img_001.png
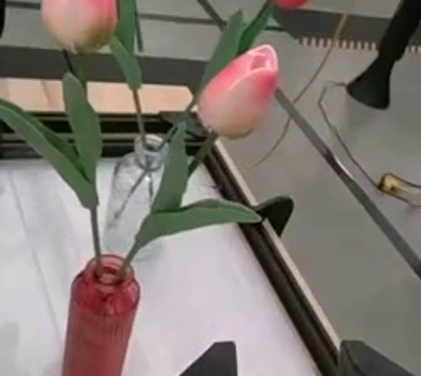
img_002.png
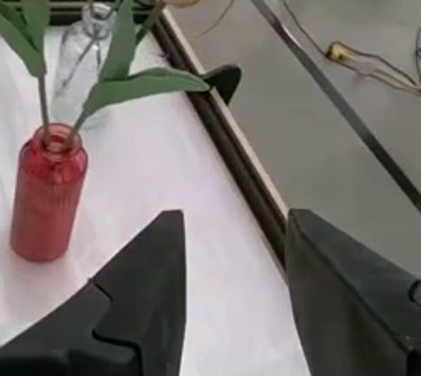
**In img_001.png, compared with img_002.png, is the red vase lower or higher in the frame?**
lower

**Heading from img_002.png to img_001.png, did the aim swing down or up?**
up

